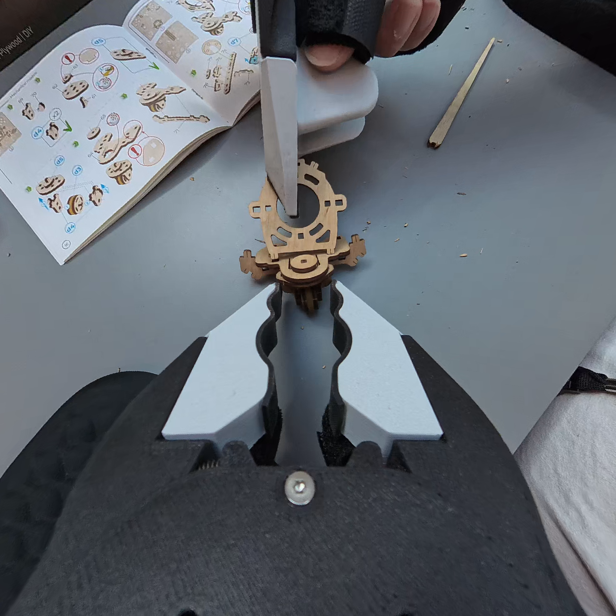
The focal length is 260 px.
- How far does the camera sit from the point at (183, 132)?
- 7.0 in
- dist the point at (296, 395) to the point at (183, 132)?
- 7.6 in
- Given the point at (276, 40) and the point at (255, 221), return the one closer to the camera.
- the point at (276, 40)
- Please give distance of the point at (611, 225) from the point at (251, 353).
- 9.2 in
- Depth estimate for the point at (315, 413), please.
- 5.9 in
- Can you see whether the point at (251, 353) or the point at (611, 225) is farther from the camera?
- the point at (611, 225)
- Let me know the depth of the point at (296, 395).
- 6.0 in
